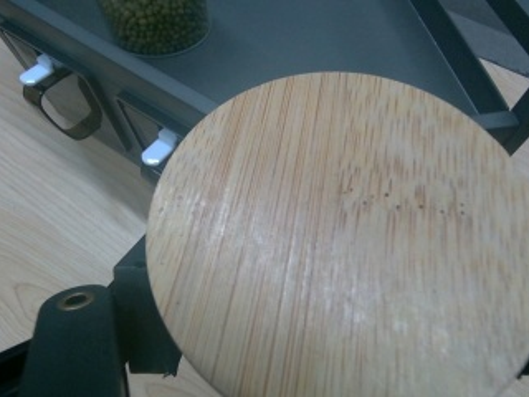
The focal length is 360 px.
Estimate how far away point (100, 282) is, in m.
0.240
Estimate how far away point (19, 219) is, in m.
0.260
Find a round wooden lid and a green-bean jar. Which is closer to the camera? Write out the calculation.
Round wooden lid: at (351, 253), depth ≈ 6.1 cm
Green-bean jar: at (157, 27), depth ≈ 18.4 cm
Compare the depths: 6.1 < 18.4
Answer: round wooden lid
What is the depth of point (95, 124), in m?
0.252
